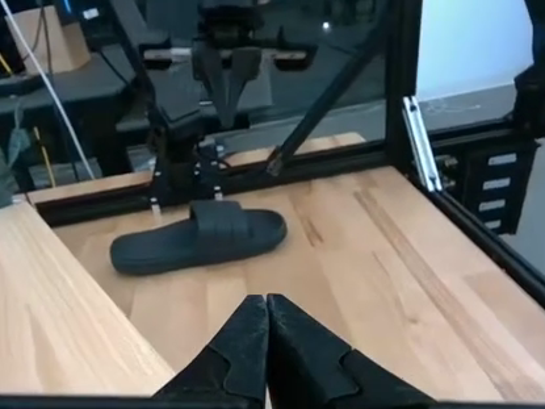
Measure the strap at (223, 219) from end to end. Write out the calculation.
Real size ≈ 6.5 cm
Edges: (197, 225), (245, 216)
Apparent size = √((245 - 197)² + (225 - 216)²) = 49 px
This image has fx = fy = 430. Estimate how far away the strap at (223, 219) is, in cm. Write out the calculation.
Depth = focal length × real size / apparent size = 430 × 6.5 / 49 = 57.0 cm
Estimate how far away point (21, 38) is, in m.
1.036
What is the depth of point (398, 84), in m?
0.652
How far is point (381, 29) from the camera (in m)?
0.610
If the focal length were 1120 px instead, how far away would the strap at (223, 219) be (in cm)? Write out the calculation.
Depth = focal length × real size / apparent size = 1120 × 6.5 / 49 = 148.6 cm
